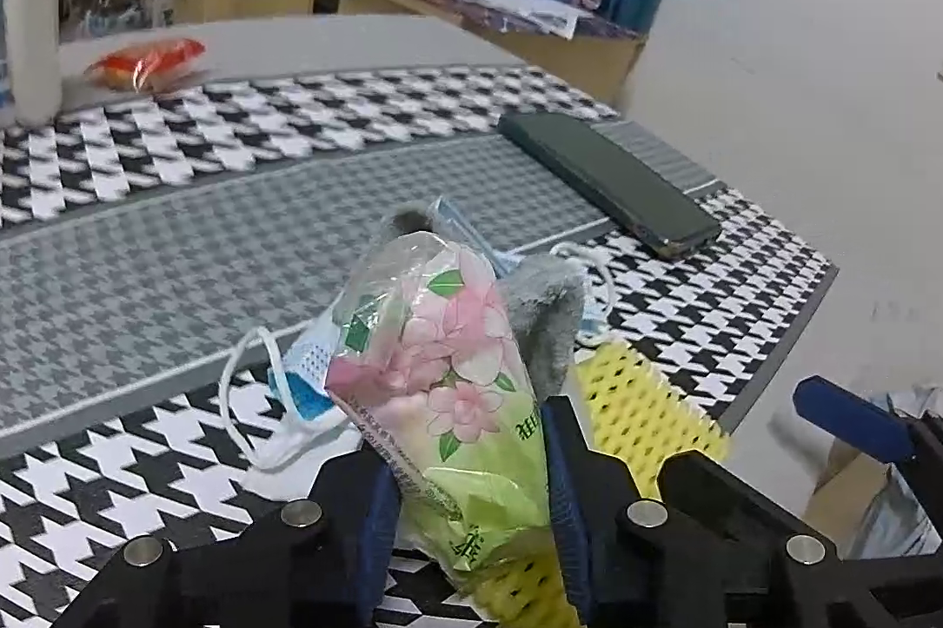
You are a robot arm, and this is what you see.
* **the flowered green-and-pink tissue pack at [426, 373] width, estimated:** 3 cm
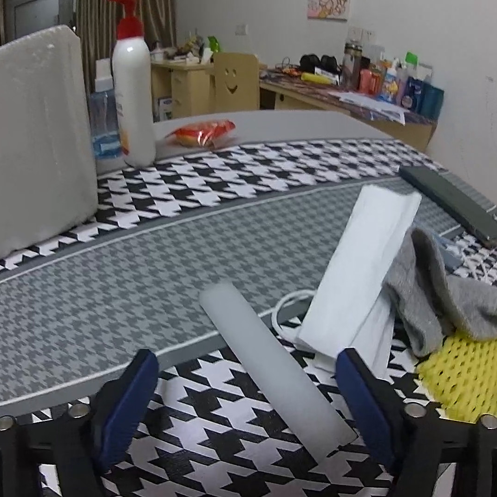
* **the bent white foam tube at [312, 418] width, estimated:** 2 cm
